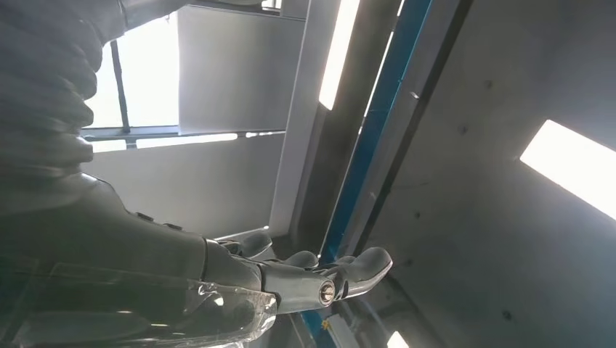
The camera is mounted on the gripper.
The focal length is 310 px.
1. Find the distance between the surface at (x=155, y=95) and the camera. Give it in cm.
Somewhere near 208 cm.
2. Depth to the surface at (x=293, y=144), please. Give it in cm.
Maybe 259 cm.
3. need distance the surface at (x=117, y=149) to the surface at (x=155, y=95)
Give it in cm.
It comes to 45 cm.
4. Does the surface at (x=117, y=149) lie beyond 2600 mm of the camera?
no
